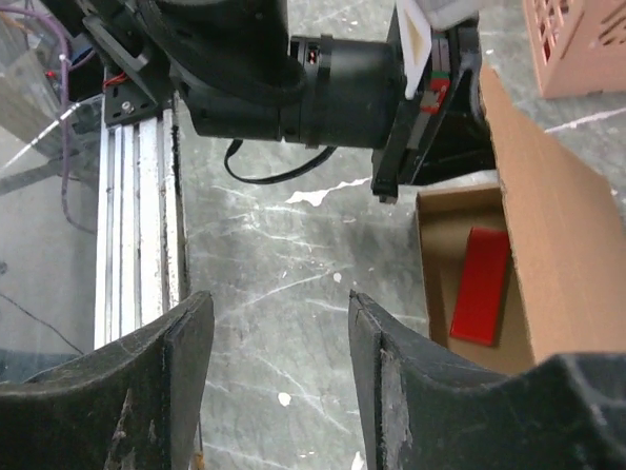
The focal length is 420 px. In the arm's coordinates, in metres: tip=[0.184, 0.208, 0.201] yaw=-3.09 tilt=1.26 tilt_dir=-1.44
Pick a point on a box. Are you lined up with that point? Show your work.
Box: pixel (564, 300)
Spot straight below the gripper: (351, 358)
Error right in the image ~ 0.109 m
Error up in the image ~ 0.006 m
Image right, in the arm's axes = (cos(yaw), sin(yaw)) = (cos(-3.09), sin(-3.09)) = (-0.999, -0.052)
Image up, in the arm's axes = (-sin(yaw), cos(yaw)) = (0.052, -0.999)
Move = error right * image right + error up * image up = 0.109 * (-0.999, -0.052) + 0.006 * (0.052, -0.999) = (-0.109, -0.012) m
Target = tip + move = (0.184, 0.208) + (-0.109, -0.012) = (0.075, 0.196) m
Length of the move = sqrt((-0.109)**2 + (-0.012)**2) = 0.110 m
Lined up (within 0.02 m)? 0.110 >= 0.02, so no
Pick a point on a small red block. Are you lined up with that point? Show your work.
Small red block: pixel (489, 250)
Spot straight below the gripper: (351, 358)
Error right in the image ~ 0.111 m
Error up in the image ~ 0.076 m
Image right, in the arm's axes = (cos(yaw), sin(yaw)) = (cos(-3.09), sin(-3.09)) = (-0.999, -0.052)
Image up, in the arm's axes = (-sin(yaw), cos(yaw)) = (0.052, -0.999)
Move = error right * image right + error up * image up = 0.111 * (-0.999, -0.052) + 0.076 * (0.052, -0.999) = (-0.107, -0.082) m
Target = tip + move = (0.184, 0.208) + (-0.107, -0.082) = (0.077, 0.126) m
Length of the move = sqrt((-0.107)**2 + (-0.082)**2) = 0.135 m
Lined up (within 0.02 m)? 0.135 >= 0.02, so no
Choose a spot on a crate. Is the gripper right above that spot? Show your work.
Crate: pixel (578, 36)
Spot straight below the gripper: (351, 358)
Error right in the image ~ 0.183 m
Error up in the image ~ 0.218 m
Image right, in the arm's axes = (cos(yaw), sin(yaw)) = (cos(-3.09), sin(-3.09)) = (-0.999, -0.052)
Image up, in the arm's axes = (-sin(yaw), cos(yaw)) = (0.052, -0.999)
Move = error right * image right + error up * image up = 0.183 * (-0.999, -0.052) + 0.218 * (0.052, -0.999) = (-0.171, -0.227) m
Target = tip + move = (0.184, 0.208) + (-0.171, -0.227) = (0.013, -0.019) m
Length of the move = sqrt((-0.171)**2 + (-0.227)**2) = 0.284 m
Lined up (within 0.02 m)? 0.284 >= 0.02, so no
